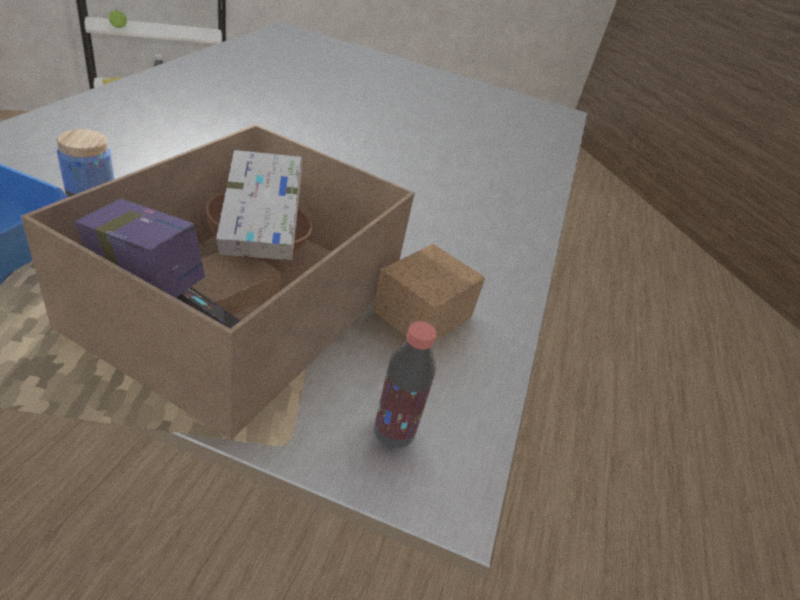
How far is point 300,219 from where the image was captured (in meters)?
0.92

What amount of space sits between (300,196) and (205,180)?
15.5cm

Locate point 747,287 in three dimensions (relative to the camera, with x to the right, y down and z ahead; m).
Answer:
(1.626, -0.058, 2.667)

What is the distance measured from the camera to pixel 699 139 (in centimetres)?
285.9

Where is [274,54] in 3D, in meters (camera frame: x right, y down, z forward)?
(-0.382, -0.747, 1.735)

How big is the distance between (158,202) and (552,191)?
35.10 inches

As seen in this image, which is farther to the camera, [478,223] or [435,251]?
[478,223]

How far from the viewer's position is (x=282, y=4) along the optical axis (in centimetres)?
276.3

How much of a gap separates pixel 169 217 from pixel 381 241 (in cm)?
28.7

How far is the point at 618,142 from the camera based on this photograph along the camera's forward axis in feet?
11.07

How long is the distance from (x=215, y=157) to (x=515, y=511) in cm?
116.7

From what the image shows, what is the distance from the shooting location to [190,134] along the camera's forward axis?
1232 mm

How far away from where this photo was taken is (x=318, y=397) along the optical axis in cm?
73.6

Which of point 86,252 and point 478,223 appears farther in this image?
point 478,223

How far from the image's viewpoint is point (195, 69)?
1.52 meters

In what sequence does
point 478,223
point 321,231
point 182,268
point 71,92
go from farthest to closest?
point 71,92 → point 478,223 → point 321,231 → point 182,268

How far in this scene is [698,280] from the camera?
2.63 metres

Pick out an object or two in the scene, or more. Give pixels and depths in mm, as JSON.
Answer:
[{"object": "bottle", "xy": [406, 387], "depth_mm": 631}]
